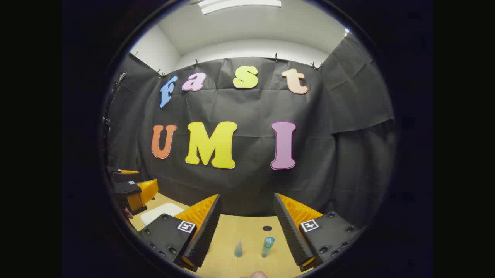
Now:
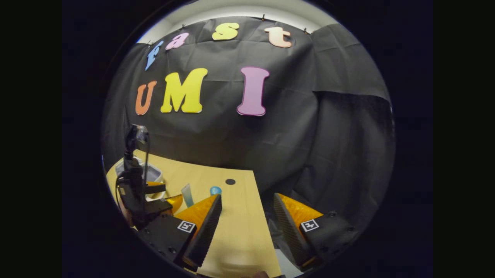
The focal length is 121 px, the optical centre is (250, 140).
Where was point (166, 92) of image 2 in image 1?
[191, 143]
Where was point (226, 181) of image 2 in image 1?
[263, 228]
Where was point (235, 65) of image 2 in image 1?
[262, 118]
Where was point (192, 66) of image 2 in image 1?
[218, 117]
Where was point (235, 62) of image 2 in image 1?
[262, 116]
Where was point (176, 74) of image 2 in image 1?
[201, 124]
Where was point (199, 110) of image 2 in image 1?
[232, 166]
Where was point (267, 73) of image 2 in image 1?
[293, 126]
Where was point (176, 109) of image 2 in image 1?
[205, 163]
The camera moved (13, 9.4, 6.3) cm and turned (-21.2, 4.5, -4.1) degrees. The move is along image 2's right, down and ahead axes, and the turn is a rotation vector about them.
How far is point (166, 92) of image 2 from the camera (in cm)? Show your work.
In image 1: (191, 143)
Lens distortion: too large to triangulate
Depth by eye ~ 62.2 cm
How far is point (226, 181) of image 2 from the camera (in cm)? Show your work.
In image 1: (263, 228)
Lens distortion: too large to triangulate
Depth by eye ~ 63.9 cm
